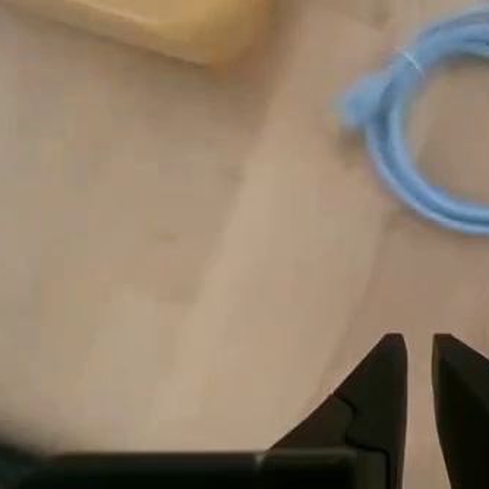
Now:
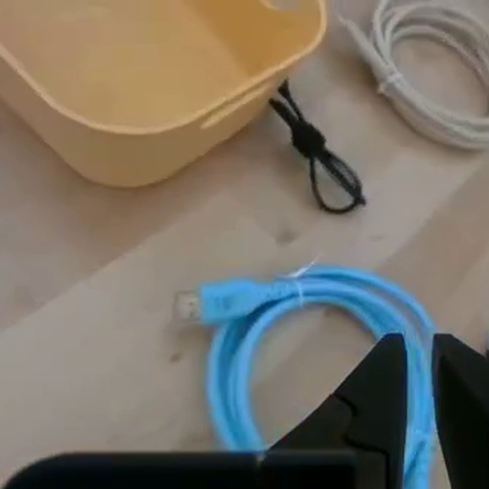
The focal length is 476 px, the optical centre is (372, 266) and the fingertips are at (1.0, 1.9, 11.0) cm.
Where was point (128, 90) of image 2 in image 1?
out of view
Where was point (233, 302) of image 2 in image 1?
[361, 101]
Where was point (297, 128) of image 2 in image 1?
out of view
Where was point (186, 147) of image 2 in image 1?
out of view
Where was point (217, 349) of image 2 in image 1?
[373, 145]
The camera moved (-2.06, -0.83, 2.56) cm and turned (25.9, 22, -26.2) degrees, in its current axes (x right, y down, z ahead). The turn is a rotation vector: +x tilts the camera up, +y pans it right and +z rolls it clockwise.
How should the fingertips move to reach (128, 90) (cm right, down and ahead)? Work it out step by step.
Match in image 1: out of view, so can't triangulate
Depth by eye ≈ 26.0 cm
Right of the camera ≈ -13.5 cm
Down from the camera ≈ -9.8 cm
From the fingertips = (right, down, depth) - fingertips = (-13.5, -9.8, 26.0) - (1.0, 1.9, 11.0) = (-14.5, -11.7, 15.0) cm
If I closed now, would that point be between the fingertips? no
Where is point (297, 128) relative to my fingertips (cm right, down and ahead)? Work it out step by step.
Match in image 1: out of view, so can't triangulate
Depth by eye ≈ 28.6 cm
Right of the camera = (x - centre x) × depth / focal length = (297 - 372) × 28.6 / 476 = -4.5 cm
Down from the camera = (y - centre y) × depth / focal length = (128 - 266) × 28.6 / 476 = -8.3 cm
From the fingertips = (right, down, depth) - fingertips = (-4.5, -8.3, 28.6) - (1.0, 1.9, 11.0) = (-5.5, -10.2, 17.6) cm
If I closed now, would that point be between the fingertips? no
